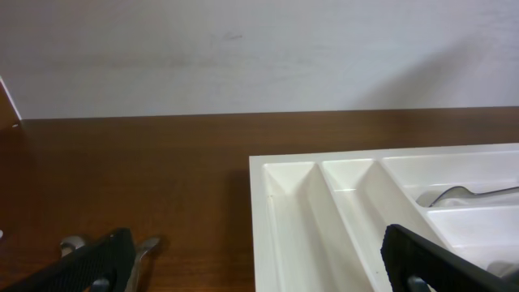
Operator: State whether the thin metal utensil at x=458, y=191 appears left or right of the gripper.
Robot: right
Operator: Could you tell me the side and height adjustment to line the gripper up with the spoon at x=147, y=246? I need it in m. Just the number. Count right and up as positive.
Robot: -0.126, -0.155
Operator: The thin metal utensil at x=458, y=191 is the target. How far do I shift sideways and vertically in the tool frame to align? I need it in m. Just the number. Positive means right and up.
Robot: 0.274, -0.143
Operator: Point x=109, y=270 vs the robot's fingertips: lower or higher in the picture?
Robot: lower
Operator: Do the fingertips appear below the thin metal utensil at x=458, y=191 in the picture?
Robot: yes
